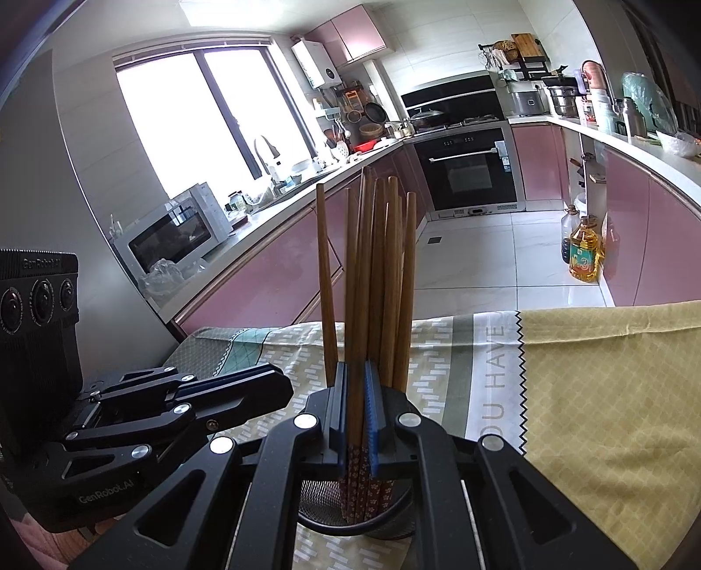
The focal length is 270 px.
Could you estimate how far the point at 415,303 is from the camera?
1510 millimetres

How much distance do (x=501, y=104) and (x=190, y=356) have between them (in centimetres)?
268.2

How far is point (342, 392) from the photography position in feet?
0.31

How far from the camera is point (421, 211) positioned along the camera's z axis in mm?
2164

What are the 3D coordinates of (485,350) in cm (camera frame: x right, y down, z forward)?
(12.9, 4.5, 23.4)

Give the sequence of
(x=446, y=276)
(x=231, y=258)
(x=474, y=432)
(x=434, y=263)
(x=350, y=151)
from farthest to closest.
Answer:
(x=350, y=151) → (x=434, y=263) → (x=446, y=276) → (x=231, y=258) → (x=474, y=432)

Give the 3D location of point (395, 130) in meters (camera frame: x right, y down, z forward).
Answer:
(0.408, -1.601, 2.097)

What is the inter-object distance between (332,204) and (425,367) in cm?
108.3

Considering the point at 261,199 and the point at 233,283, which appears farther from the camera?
the point at 261,199

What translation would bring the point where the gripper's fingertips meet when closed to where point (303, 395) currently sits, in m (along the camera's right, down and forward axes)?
(-0.057, 0.069, 0.168)

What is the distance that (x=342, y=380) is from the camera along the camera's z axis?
10.2 cm

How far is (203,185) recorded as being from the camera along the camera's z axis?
80.4cm

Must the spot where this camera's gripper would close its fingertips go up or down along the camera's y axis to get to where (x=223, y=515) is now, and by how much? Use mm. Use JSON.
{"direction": "down", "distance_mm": 17}

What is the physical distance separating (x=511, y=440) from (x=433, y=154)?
2206 mm

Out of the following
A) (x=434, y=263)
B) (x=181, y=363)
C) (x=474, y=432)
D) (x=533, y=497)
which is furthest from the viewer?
(x=434, y=263)

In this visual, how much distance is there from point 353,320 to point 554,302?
137.2cm

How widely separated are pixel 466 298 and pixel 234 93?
6.810 feet

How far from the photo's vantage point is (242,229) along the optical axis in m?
1.00

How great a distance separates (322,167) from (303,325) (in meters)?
1.90

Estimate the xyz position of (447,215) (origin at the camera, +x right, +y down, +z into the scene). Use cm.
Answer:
(84.5, -78.0, 216.8)

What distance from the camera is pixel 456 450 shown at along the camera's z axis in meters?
0.07

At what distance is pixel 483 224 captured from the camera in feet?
6.22

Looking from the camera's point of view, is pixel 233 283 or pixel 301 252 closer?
pixel 233 283

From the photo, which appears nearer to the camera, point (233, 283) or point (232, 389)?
point (232, 389)

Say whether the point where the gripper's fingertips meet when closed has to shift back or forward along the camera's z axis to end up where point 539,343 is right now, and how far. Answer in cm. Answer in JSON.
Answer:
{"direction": "forward", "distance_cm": 8.0}

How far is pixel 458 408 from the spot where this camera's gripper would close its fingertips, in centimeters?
13.3

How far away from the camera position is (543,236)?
4.799ft
